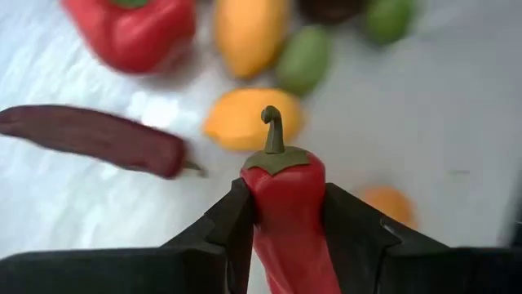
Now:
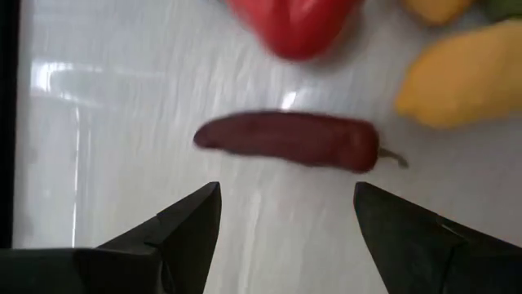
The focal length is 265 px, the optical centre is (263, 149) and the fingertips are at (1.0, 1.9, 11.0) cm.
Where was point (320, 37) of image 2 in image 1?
[142, 59]
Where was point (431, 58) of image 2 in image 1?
[229, 99]
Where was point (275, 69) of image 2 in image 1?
[111, 74]
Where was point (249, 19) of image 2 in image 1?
[80, 26]
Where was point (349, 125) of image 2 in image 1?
[162, 136]
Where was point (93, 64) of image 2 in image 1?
out of view
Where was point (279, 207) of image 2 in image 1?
[89, 206]
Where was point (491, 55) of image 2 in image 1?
[260, 107]
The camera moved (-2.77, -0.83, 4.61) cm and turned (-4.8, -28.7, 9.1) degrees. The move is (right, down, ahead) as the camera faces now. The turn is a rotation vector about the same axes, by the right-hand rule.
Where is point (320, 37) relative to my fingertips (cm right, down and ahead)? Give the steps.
Match in image 1: (142, 59)
Lens distortion: small
With the camera's turn undone = (142, 59) rotated by (4.8, 28.7, -9.1) degrees = (267, 53)
Disparity in x = 267 − 320 = -53 px
Pixels from centre = 267 − 263 = 4 px
Depth = (focal length × move right − pixels from centre × move ahead) / disparity = (265 × (-2.77) − 4 × 4.61) / (-53) = (-734.05 − 18.44) / (-53) = -752.49 / (-53) = 14.2 cm
Right of the camera = (x − centre x) × depth / focal length = (320 − 263) × 14.2 / 265 = 3.1 cm
Down from the camera = (y − centre y) × depth / focal length = (37 − 149) × 14.2 / 265 = -6.0 cm
From the fingertips = (right, down, depth) − fingertips = (3.1, -6.0, 14.2) − (1.0, 1.9, 11.0) = (2.1, -7.9, 3.2) cm
Between the fingers? no
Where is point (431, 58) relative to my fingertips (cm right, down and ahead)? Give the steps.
Match in image 1: (229, 99)
Lens distortion: small
With the camera's turn undone = (229, 99) rotated by (4.8, 28.7, -9.1) degrees = (357, 67)
Disparity in x = 357 − 431 = -74 px
Pixels from centre = 357 − 263 = 94 px
Depth = (focal length × move right − pixels from centre × move ahead) / disparity = (265 × (-2.77) − 94 × 4.61) / (-74) = (-734.05 − 433.34) / (-74) = -1167.39 / (-74) = 15.8 cm
Right of the camera = (x − centre x) × depth / focal length = (431 − 263) × 15.8 / 265 = 10.0 cm
Down from the camera = (y − centre y) × depth / focal length = (58 − 149) × 15.8 / 265 = -5.4 cm
From the fingertips = (right, down, depth) − fingertips = (10.0, -5.4, 15.8) − (1.0, 1.9, 11.0) = (9.0, -7.3, 4.8) cm
Between the fingers? no
